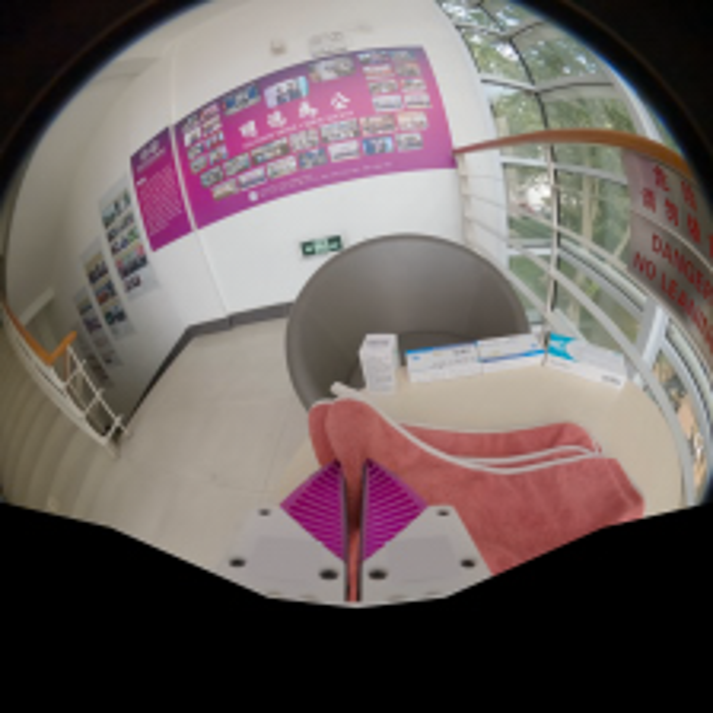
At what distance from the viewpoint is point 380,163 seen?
1.656 m

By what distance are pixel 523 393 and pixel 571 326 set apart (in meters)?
2.419

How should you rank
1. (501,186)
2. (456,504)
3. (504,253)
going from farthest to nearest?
(504,253)
(501,186)
(456,504)

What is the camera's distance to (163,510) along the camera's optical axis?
1.002 m

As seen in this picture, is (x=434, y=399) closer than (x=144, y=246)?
Yes

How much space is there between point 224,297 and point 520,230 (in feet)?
9.196

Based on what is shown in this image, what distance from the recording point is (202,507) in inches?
40.41

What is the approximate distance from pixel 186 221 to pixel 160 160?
762 mm

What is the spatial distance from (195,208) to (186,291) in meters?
0.854

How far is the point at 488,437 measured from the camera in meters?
0.262

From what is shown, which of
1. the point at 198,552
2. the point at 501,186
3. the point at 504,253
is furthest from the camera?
the point at 504,253

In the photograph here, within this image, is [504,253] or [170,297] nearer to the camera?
[504,253]

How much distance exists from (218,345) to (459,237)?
7.502 ft

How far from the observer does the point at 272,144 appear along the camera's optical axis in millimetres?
1574

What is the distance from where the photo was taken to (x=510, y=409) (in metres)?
0.318

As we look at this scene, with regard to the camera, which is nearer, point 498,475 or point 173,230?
point 498,475

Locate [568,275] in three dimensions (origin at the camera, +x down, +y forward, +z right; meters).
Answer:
(-0.703, 1.833, 1.852)

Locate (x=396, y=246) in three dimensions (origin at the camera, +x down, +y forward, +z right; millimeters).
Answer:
(-396, 954, 143)

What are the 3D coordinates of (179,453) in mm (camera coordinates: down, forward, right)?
(585, 1337, -1057)

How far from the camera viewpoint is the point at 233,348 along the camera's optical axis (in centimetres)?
223.6

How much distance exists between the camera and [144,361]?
297.3 centimetres

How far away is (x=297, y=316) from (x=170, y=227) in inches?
85.67

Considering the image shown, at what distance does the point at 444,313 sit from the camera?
0.983 meters
